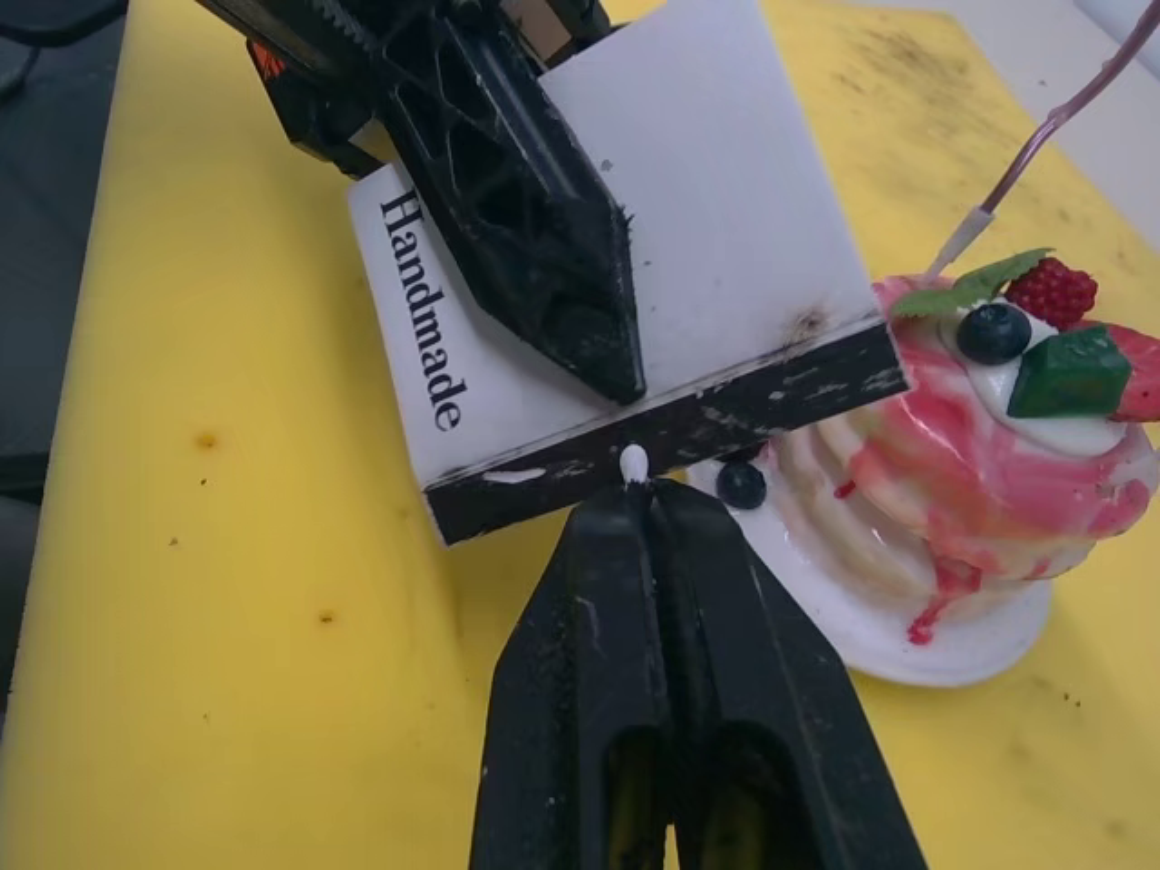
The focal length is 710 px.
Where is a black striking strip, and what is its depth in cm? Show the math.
Pixel: (852, 372)
Endpoints: (435, 518), (893, 357)
Span in the image = sqrt((893 - 435)^2 + (518 - 357)^2) = 485 px
Real span ≈ 8.0 cm
Depth = focal length * real span / span in the image = 710 * 8.0 / 485 = 11.7 cm
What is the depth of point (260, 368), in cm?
18.9
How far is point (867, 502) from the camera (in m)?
0.179
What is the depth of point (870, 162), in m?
0.336
